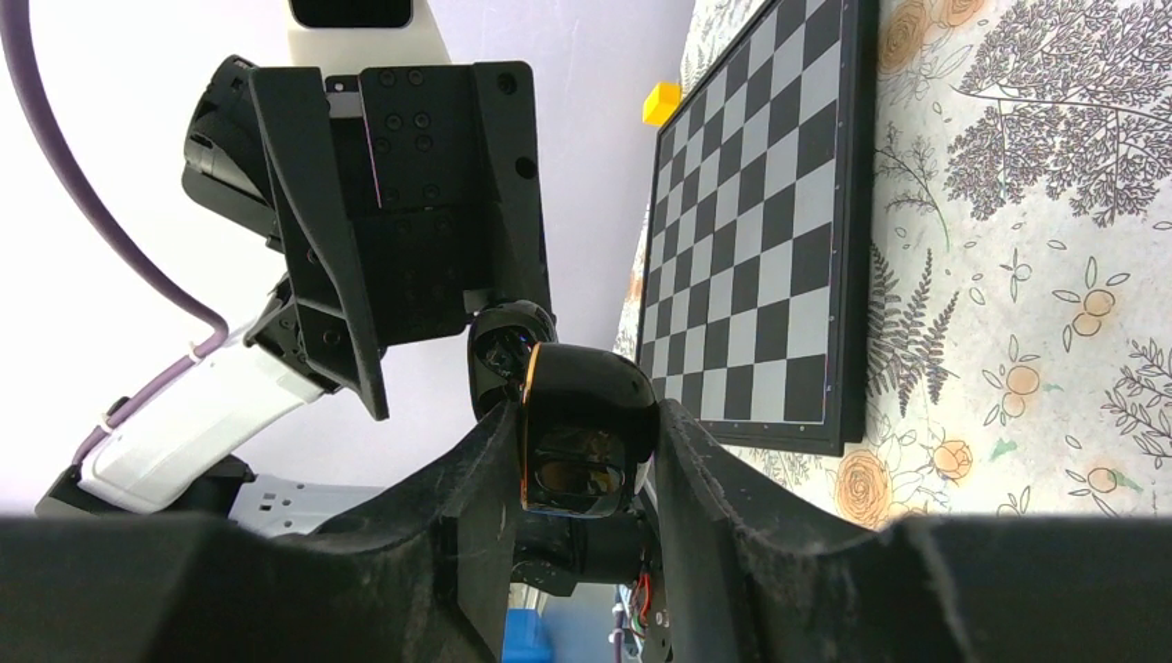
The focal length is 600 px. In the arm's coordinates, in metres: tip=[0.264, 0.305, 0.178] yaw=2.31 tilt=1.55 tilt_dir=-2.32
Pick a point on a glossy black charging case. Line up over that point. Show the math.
Glossy black charging case: pixel (586, 406)
Spot straight below the gripper: (1114, 479)
Gap right in the image ≈ 0.017 m, after correcting for the viewing angle (in raw pixels, the point is left of the landing spot)
Gap up in the image ≈ -0.008 m, after correcting for the viewing angle (in raw pixels, the point is above the landing spot)
Image right, in the arm's axes = (cos(yaw), sin(yaw)) = (cos(2.31), sin(2.31)) = (-0.674, 0.739)
Image up, in the arm's axes = (-sin(yaw), cos(yaw)) = (-0.739, -0.674)
Move = gap right × image right + gap up × image up = 0.017 × (-0.674, 0.739) + (-0.008) × (-0.739, -0.674) = (-0.006, 0.018) m
New position = tip + move = (0.264, 0.305) + (-0.006, 0.018) = (0.258, 0.323) m
Distance to move = √((-0.006)² + 0.018²) = 0.019 m
Lined up already (within 0.02 m)? 0.019 < 0.02, so yes
